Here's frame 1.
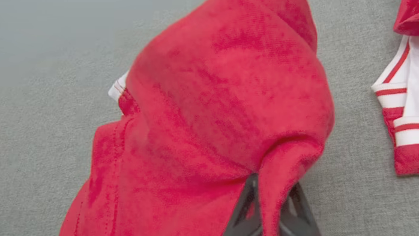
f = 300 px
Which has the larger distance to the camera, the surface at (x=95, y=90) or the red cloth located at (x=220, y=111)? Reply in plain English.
The surface at (x=95, y=90) lies farther out.
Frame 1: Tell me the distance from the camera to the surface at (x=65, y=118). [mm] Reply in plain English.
Depth: 354 mm.
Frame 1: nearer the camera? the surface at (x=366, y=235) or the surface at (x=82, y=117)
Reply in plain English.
Looks like the surface at (x=366, y=235).
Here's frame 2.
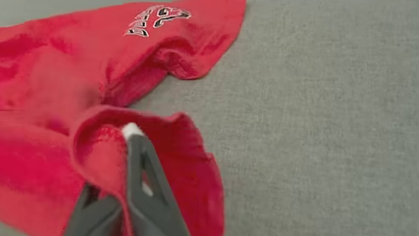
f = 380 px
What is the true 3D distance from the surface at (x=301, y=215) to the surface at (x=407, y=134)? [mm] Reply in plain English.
The distance is about 71 mm.
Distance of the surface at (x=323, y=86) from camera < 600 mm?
Yes.
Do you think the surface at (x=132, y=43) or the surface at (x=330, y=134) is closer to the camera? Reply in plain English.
The surface at (x=330, y=134), I think.
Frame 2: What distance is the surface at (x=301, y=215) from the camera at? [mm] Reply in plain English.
The camera is 213 mm from the surface at (x=301, y=215).
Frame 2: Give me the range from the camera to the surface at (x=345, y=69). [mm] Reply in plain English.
Looks like 260 mm.
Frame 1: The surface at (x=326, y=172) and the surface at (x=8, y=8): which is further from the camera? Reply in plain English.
The surface at (x=8, y=8) is further away.
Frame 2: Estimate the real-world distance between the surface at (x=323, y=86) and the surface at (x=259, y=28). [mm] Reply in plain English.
My estimate is 77 mm.
